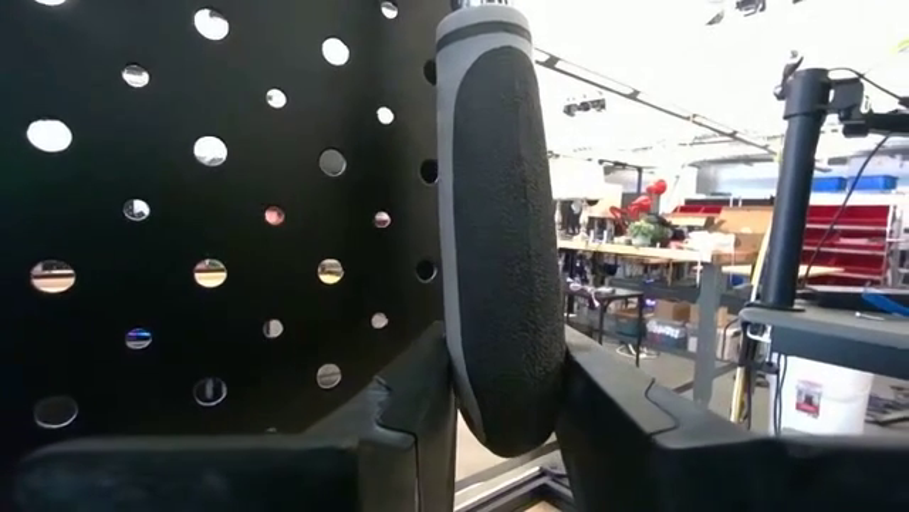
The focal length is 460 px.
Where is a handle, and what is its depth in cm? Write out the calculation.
Position in the image: (500, 256)
Edges: (441, 235), (553, 226)
Apparent size = √((553 − 441)² + (235 − 226)²) = 112 px
Physical size ≈ 2.1 cm
Distance from the camera = focal length × physical size ÷ apparent size = 460 × 2.1 ÷ 112 = 8.6 cm
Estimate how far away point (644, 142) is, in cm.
484.5
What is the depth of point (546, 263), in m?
0.08
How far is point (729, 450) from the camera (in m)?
0.04
